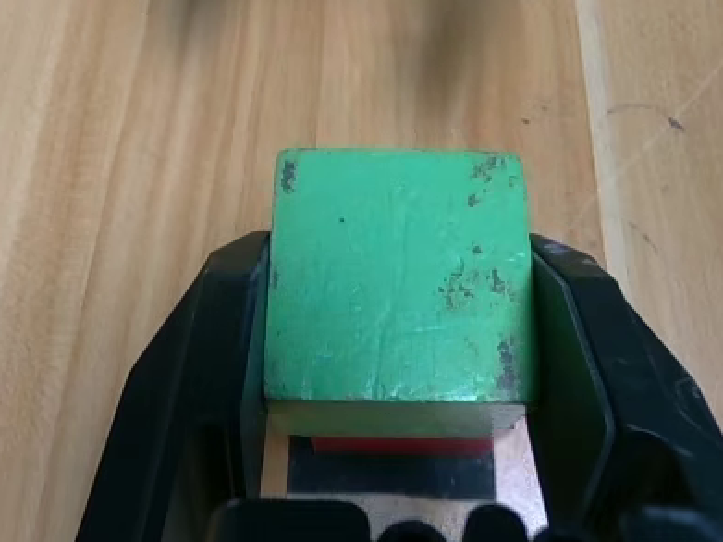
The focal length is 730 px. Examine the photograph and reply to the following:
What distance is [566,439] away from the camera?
0.315 feet

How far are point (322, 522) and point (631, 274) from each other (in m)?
0.154

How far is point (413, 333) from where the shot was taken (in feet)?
0.346

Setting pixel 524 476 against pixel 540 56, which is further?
pixel 540 56

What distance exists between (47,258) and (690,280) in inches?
6.81

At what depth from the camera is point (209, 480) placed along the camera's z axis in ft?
0.272

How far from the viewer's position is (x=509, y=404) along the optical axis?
0.104m

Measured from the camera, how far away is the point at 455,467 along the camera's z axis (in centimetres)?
17.6

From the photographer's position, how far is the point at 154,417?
0.268 ft

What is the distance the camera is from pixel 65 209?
0.202 m

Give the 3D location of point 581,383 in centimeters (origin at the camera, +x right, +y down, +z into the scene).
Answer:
(2.7, 1.4, 9.2)

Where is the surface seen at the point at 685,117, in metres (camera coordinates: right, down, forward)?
(0.097, -0.046, 0.218)

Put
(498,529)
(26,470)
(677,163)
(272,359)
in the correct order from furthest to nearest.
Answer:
(677,163), (26,470), (272,359), (498,529)

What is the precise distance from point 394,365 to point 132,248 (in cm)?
11.7

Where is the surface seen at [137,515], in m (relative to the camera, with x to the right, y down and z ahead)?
(-0.021, 0.023, 0.071)

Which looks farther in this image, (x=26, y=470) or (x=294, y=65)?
(x=294, y=65)

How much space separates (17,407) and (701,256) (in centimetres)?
18.2

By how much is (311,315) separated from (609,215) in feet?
0.411

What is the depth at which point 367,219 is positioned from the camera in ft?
0.367

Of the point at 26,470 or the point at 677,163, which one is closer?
the point at 26,470

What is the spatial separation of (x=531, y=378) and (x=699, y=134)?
0.476ft

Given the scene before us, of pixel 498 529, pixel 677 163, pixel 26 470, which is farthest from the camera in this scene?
pixel 677 163

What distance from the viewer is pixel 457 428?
0.123 meters
